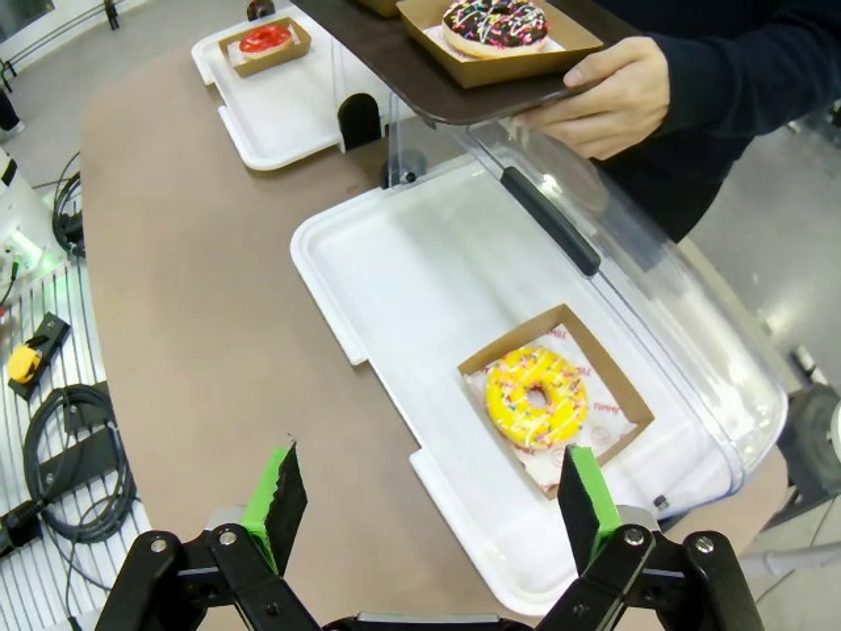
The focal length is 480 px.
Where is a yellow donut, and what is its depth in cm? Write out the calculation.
Pixel: (527, 368)
Edges: (512, 351), (558, 442)
Apparent span = √((558 − 512)² + (442 − 351)²) = 102 px
True span ≈ 9.0 cm
Depth = focal length × true span ÷ apparent span = 480 × 9.0 ÷ 102 = 42.4 cm
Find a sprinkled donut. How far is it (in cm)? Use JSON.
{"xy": [489, 29], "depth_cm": 32.6}
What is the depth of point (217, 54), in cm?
70.2
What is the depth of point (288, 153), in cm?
55.5
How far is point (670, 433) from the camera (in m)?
0.416
